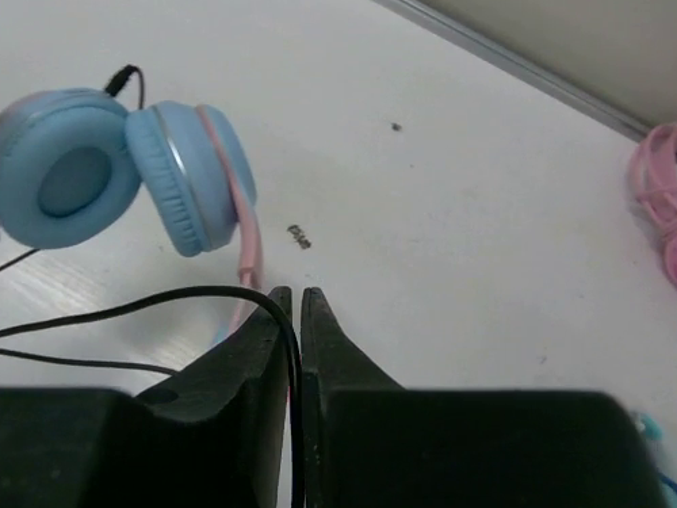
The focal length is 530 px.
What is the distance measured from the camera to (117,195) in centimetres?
29.9

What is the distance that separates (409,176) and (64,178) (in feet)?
1.197

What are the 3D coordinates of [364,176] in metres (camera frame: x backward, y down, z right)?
(-0.550, -0.080, 0.027)

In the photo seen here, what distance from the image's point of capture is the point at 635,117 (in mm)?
638

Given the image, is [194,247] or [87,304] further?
[87,304]

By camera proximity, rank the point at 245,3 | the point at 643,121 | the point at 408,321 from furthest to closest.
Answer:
the point at 643,121
the point at 245,3
the point at 408,321

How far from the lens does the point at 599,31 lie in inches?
22.58

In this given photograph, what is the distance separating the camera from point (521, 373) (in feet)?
1.678

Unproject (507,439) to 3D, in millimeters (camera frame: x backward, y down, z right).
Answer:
(-33, 11, 10)

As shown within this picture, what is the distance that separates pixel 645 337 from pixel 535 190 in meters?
0.183

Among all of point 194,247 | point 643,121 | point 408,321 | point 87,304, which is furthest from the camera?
point 643,121

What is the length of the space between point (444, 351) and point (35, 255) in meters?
0.385

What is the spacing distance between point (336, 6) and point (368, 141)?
0.185 meters

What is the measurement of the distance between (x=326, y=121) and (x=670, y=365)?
1.395 ft

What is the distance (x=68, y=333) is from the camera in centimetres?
45.2

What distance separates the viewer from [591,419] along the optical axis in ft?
0.110

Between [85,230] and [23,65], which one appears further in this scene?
[23,65]

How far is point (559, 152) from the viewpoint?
0.603 meters

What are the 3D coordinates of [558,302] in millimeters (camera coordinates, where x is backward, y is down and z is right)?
(-542, 48, 220)

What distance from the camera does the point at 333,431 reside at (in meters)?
0.033

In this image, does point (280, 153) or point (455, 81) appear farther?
point (455, 81)

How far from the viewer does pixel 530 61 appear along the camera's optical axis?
0.643 meters

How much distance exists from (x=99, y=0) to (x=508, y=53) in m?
0.478
